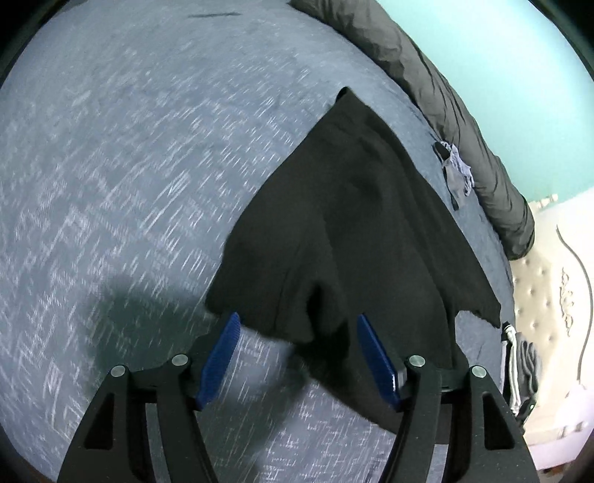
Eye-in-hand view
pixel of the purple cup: Not in this picture.
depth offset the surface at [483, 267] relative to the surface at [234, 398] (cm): 48.9
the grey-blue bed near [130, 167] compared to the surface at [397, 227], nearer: grey-blue bed near [130, 167]
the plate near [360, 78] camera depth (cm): No plate in this image.
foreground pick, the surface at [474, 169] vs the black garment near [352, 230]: black garment near [352, 230]
